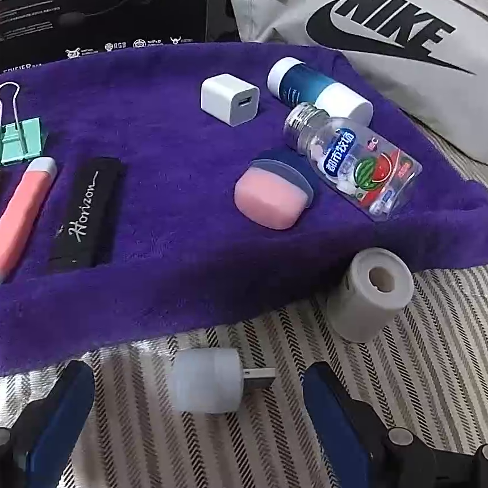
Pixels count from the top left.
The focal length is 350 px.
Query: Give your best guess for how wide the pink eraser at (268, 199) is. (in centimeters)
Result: It's about 3.3 cm across.
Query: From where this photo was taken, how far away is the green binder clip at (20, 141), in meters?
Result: 0.185 m from the camera.
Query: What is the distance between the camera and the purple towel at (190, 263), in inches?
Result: It's about 4.4 in away.
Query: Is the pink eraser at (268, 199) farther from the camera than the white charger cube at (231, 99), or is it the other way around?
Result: The farther one is the white charger cube.
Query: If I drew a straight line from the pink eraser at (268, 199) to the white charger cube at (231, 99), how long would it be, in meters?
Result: Looks like 0.086 m.
